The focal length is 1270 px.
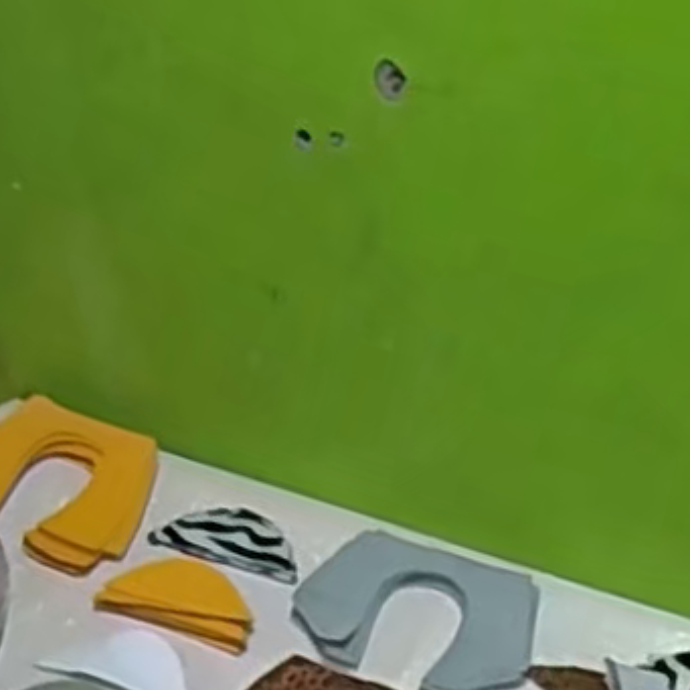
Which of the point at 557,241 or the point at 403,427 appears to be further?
the point at 403,427

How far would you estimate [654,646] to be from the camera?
0.811 m

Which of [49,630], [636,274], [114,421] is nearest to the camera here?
[636,274]

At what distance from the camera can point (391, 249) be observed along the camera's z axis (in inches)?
32.01

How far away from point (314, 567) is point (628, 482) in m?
0.220

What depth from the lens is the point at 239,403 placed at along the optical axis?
37.01 inches

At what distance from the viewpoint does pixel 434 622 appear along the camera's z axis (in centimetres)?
82.6

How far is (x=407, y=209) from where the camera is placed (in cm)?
79.2

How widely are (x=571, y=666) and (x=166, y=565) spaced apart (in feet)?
0.928

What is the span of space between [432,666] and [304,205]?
11.95 inches

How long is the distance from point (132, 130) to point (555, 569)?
40.6 centimetres

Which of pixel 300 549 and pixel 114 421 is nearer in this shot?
pixel 300 549

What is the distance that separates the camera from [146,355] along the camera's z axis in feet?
3.152

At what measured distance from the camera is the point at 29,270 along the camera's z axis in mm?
979

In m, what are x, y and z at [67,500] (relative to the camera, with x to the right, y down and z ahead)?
(-0.208, 0.117, 0.940)

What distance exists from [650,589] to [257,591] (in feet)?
0.841

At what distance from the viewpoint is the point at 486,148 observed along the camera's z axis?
2.443 feet

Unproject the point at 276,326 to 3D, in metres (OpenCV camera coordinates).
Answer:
(-0.049, -0.013, 0.890)

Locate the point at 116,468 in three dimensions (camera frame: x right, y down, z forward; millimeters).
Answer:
(-175, 95, 963)

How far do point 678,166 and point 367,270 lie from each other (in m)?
0.214

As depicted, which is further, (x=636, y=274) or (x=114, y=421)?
(x=114, y=421)

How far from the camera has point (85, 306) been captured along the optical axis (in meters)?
0.966

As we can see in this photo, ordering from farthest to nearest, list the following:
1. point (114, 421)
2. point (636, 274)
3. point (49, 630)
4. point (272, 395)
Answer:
point (114, 421) → point (272, 395) → point (49, 630) → point (636, 274)
